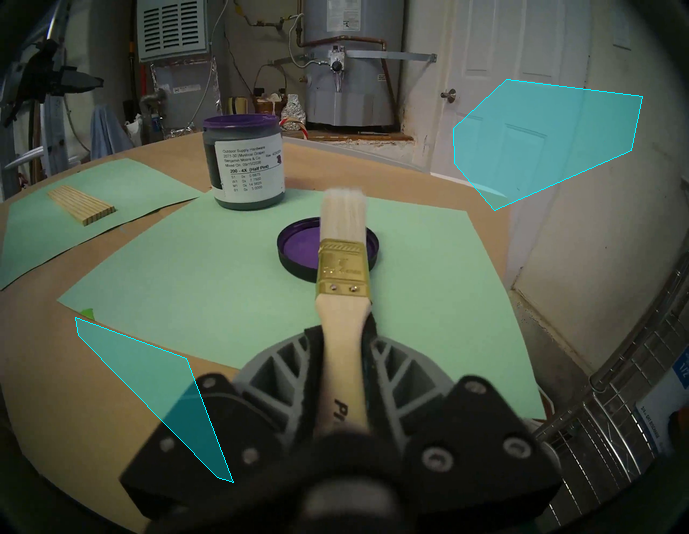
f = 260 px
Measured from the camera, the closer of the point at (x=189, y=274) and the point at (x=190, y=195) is the point at (x=189, y=274).
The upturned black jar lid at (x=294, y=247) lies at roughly 0.186 m from the camera.
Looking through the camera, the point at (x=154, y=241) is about 0.193 m away.
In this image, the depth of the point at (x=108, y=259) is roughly 0.170 m.
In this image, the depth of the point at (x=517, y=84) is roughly 0.869 m.
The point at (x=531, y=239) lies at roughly 0.922 m from the camera.
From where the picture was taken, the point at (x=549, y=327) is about 0.840 m away.
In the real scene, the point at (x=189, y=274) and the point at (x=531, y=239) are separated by 1.118 m, point to point.
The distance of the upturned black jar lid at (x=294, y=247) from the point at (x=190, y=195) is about 0.164 m.
